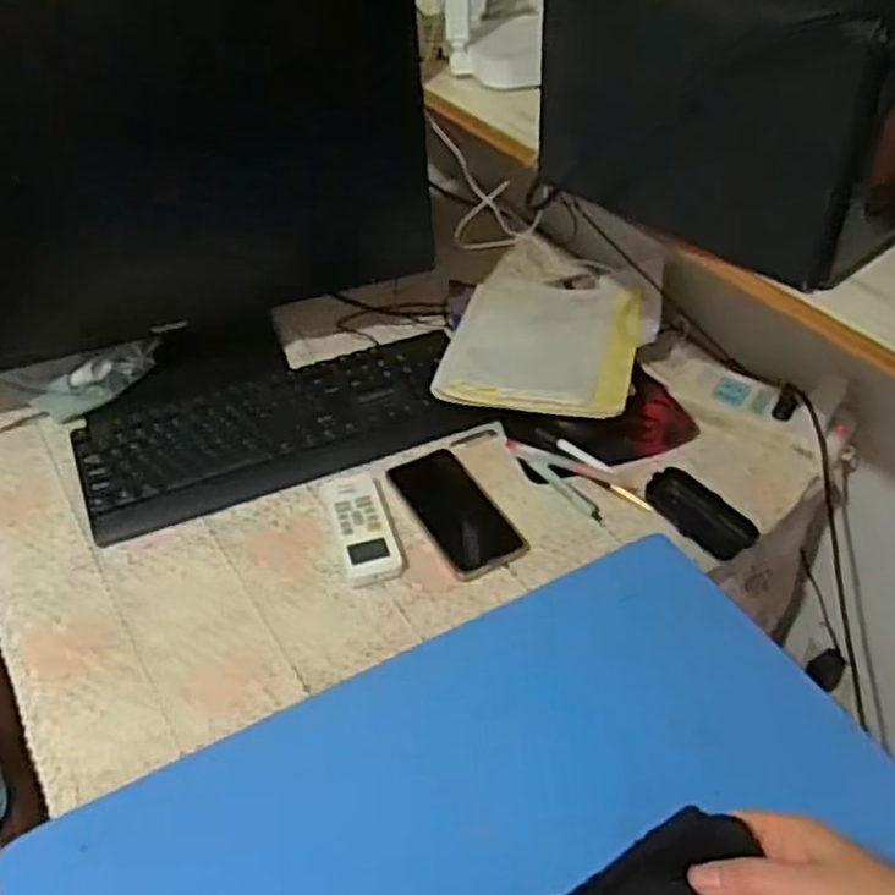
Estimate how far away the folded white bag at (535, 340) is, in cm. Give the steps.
Edges: (446, 348), (638, 348)
Real size across the line of sight ≈ 21.9 cm
Apparent size = 638 - 446 = 192 px
Focal length ≈ 880 px
Depth = focal length · real size / apparent size = 880 · 21.9 / 192 = 100.4 cm
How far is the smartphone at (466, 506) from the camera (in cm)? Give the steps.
Edges: (412, 459), (498, 568)
Real size across the line of sight ≈ 13.7 cm
Apparent size = √((498 - 412)² + (568 - 459)²) = 139 px
Depth = focal length · real size / apparent size = 880 · 13.7 / 139 = 86.7 cm
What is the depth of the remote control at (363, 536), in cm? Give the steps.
Edges: (347, 476), (380, 581)
Real size across the line of sight ≈ 10.7 cm
Apparent size = √((380 - 347)² + (581 - 476)²) = 110 px
Depth = focal length · real size / apparent size = 880 · 10.7 / 110 = 85.6 cm
